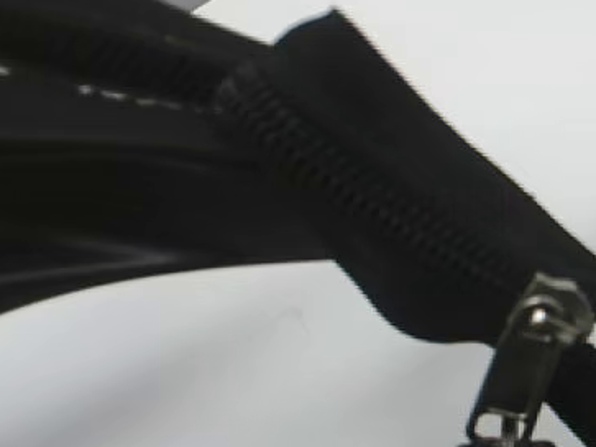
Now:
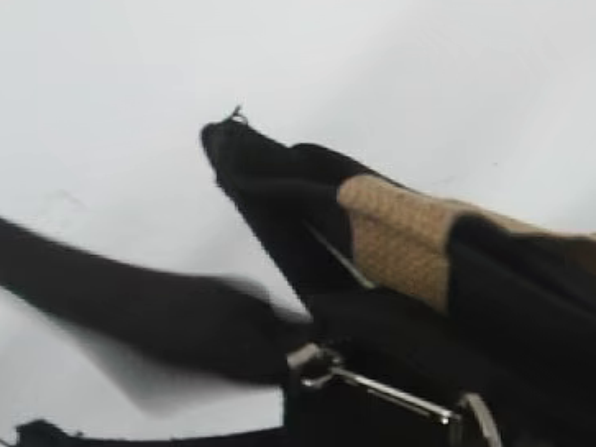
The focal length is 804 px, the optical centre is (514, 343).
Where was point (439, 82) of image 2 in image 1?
out of view
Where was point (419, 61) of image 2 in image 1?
out of view
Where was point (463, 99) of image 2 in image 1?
out of view
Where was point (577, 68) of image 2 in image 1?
out of view
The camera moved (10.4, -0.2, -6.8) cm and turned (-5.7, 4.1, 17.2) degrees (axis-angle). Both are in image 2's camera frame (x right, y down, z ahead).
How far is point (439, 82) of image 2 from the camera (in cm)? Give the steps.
In image 1: out of view, so can't triangulate
Depth: about 42.8 cm
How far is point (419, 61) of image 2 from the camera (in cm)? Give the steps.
In image 1: out of view, so can't triangulate
Depth: about 43.9 cm
